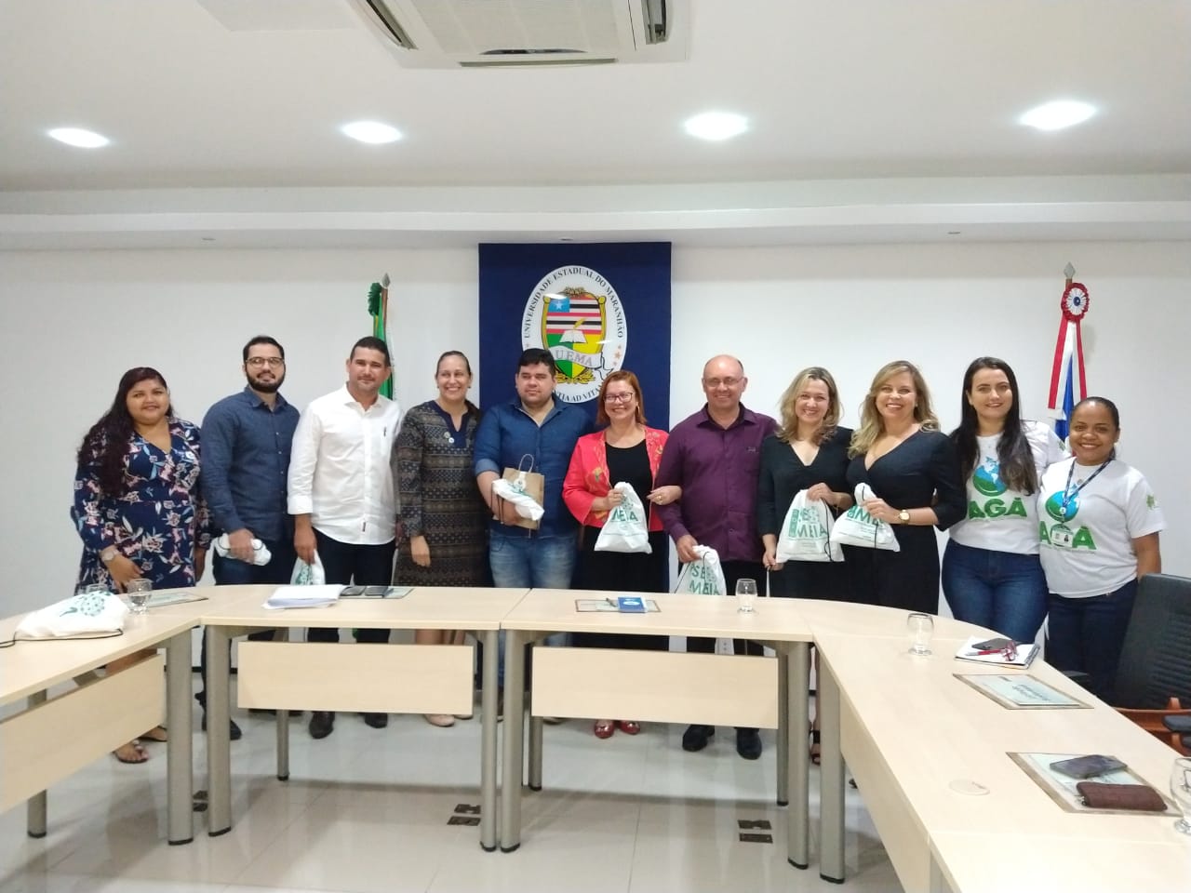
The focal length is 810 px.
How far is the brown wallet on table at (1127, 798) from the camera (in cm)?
135.6
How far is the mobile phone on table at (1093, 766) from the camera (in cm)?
149.3
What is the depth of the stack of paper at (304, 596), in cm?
276.2
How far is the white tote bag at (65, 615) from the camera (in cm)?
233.8
